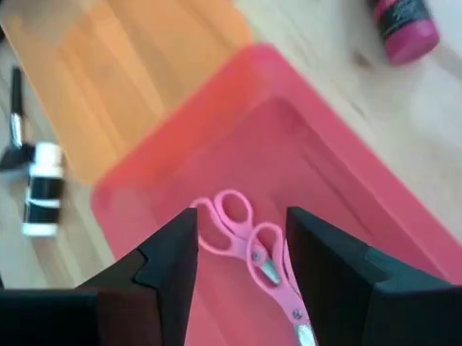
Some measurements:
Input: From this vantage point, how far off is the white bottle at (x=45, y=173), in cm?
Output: 33.2 cm
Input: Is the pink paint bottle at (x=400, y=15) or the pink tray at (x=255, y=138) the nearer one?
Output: the pink paint bottle
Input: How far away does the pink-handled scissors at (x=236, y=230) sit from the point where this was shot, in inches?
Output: 10.3 in
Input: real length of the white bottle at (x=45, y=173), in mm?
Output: 98 mm
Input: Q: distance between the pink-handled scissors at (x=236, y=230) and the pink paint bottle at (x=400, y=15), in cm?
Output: 19.8 cm
